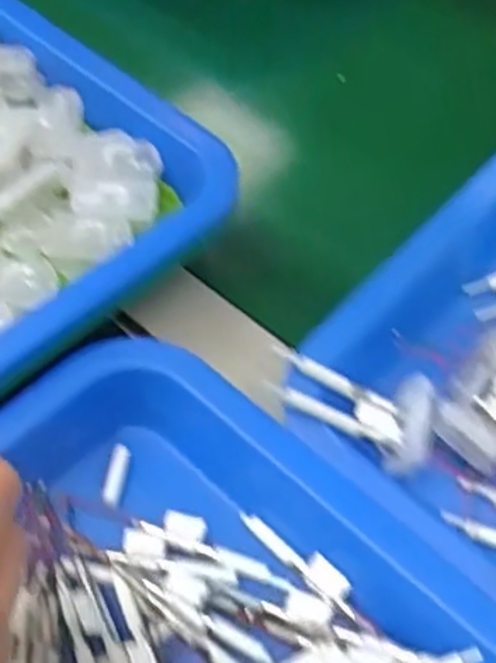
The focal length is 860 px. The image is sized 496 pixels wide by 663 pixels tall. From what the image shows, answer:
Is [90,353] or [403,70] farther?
[403,70]

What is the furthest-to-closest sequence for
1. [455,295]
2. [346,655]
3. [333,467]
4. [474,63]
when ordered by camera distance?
[474,63] > [455,295] > [333,467] > [346,655]

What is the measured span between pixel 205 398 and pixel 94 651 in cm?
9.5

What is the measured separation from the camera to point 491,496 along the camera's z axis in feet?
1.03

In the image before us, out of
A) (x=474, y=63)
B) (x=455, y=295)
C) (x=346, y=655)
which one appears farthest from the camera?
(x=474, y=63)

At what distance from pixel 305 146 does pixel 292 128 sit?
1.09 inches

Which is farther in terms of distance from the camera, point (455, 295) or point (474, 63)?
point (474, 63)

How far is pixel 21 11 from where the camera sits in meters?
0.43

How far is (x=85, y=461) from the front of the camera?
328 millimetres

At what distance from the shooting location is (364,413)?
1.044 ft

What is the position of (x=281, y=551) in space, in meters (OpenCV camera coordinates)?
(0.012, 0.077, 0.306)

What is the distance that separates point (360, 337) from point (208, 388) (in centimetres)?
6.2

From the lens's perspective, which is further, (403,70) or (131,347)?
(403,70)

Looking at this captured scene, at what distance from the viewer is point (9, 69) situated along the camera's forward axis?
41.5 cm

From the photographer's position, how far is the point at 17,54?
419mm

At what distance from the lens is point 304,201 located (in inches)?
35.61

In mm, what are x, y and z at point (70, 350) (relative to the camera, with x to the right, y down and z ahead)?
(-67, 7, 323)

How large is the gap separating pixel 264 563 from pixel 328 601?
0.03 m

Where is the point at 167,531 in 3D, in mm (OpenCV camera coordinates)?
(-29, 72, 308)

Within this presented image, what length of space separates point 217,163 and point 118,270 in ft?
0.22

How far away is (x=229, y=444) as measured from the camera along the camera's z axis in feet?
1.06

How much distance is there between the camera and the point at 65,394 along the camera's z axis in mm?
318

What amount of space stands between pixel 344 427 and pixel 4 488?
0.14 meters
